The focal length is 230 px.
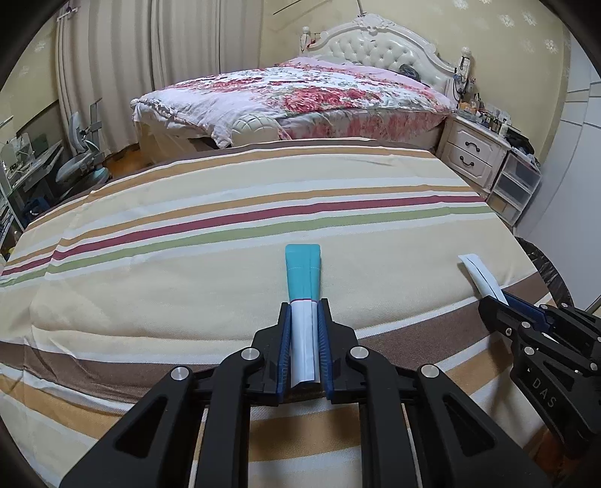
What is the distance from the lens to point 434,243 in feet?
0.584

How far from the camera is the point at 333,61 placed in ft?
5.519

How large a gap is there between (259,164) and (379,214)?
147 millimetres

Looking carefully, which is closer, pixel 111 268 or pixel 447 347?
pixel 447 347

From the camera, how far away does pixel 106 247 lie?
6.35 inches

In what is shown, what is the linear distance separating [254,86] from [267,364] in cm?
87.2

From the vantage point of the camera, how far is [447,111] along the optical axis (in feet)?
3.641

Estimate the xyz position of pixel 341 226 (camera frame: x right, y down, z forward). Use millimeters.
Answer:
(31, -21, 187)

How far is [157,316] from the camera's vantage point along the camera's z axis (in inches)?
4.98

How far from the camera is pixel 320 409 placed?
0.099m

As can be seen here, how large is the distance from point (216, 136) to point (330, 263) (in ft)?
1.336

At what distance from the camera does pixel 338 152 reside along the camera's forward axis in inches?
10.90

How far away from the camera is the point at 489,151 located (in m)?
1.135

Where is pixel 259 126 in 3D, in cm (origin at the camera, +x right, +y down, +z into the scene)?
(-7.8, -22.4, 36.1)

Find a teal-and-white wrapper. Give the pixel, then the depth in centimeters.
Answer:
(302, 278), 13.5 centimeters

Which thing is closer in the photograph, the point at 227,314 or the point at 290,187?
the point at 227,314

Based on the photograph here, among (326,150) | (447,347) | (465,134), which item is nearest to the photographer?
(447,347)

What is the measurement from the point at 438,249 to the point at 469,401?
15.1 centimetres
